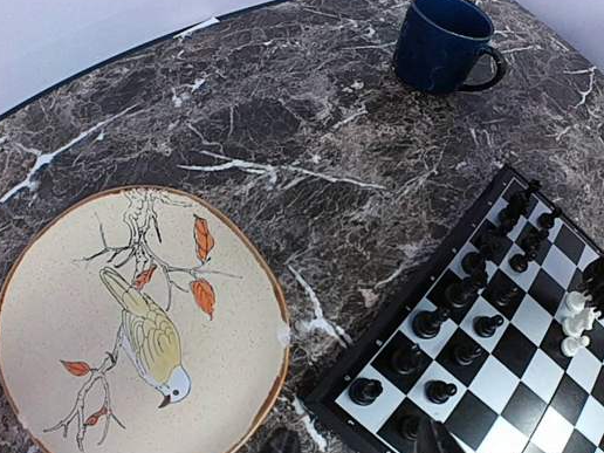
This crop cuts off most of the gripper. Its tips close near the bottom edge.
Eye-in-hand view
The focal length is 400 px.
The gripper's vertical error to the dark blue cup, expressed in its own frame, is 11.5 cm up.
The round beige plate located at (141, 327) lies to the gripper's left.
Along where the gripper points, the separation between its tips and the round beige plate is 12.1 cm.
